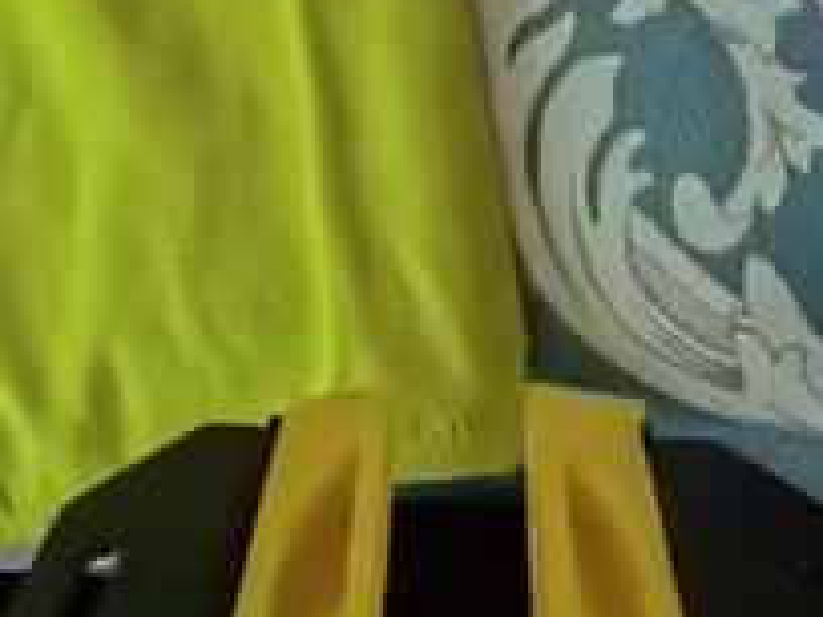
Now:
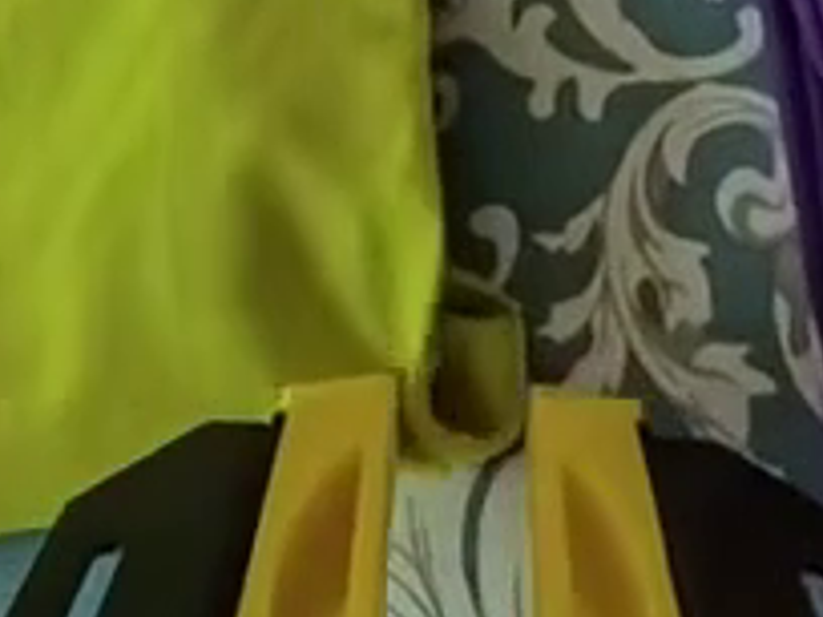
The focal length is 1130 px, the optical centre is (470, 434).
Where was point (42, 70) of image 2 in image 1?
out of view
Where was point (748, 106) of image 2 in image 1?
out of view
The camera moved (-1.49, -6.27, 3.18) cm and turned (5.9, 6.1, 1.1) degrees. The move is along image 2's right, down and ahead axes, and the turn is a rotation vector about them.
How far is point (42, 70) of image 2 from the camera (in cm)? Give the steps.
In image 1: out of view, so can't triangulate
Estimated depth ~ 27.8 cm
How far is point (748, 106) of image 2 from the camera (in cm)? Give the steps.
In image 1: out of view, so can't triangulate
Estimated depth ~ 23.1 cm
